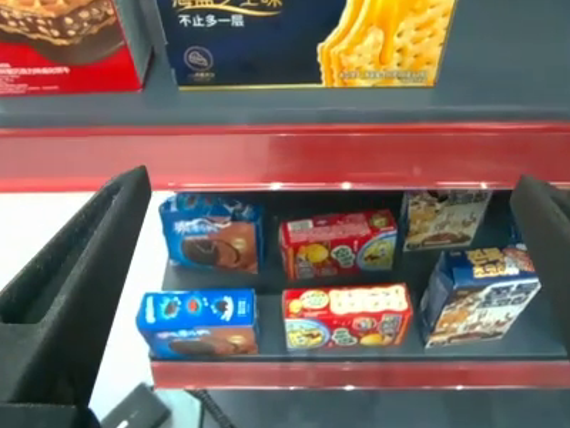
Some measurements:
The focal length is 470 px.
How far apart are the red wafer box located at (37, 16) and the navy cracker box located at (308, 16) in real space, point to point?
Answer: around 14.2 cm
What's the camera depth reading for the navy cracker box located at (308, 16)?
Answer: around 24.4 cm
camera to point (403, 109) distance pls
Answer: around 26.4 cm
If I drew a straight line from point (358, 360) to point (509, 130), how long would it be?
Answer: around 38.1 cm
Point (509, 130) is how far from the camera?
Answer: around 26.2 cm
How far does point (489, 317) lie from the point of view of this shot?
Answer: around 52.2 cm
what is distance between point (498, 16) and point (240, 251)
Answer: around 41.9 cm
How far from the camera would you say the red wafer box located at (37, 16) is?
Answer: around 24.5 cm
